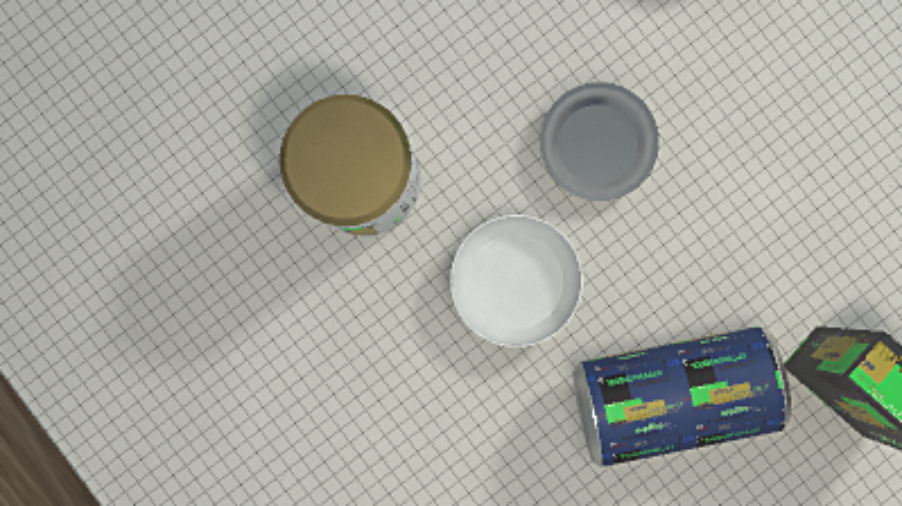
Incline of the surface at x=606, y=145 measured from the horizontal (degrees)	0°
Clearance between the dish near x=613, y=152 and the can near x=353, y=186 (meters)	0.078 m
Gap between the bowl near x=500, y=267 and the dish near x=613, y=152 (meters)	0.025 m
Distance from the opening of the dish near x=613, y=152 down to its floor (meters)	0.012 m
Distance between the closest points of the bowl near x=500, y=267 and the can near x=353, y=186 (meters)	0.040 m
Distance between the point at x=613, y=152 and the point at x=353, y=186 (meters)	0.192 m
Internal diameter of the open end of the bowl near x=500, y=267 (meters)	0.081 m
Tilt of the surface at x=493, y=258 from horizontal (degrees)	1°
